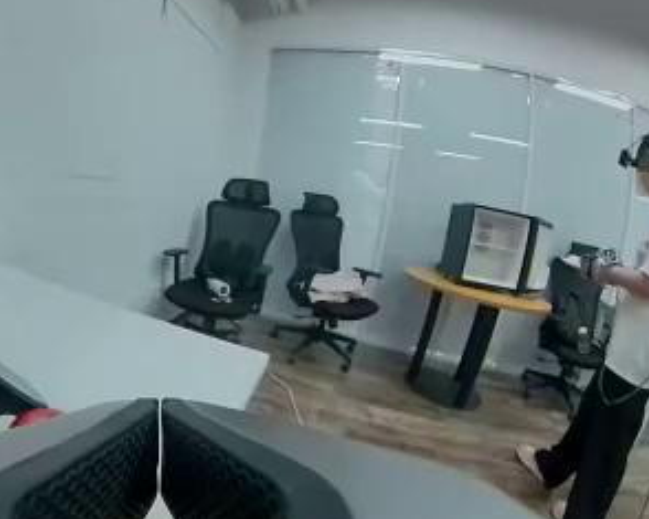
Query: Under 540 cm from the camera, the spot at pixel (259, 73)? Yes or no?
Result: Yes.
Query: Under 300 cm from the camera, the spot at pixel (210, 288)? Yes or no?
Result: Yes.
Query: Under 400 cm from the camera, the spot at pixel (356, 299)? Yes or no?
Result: Yes.
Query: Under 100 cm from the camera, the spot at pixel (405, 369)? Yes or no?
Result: No.
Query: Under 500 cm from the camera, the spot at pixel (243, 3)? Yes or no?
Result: Yes.
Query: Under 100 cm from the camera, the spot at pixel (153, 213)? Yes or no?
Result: No.
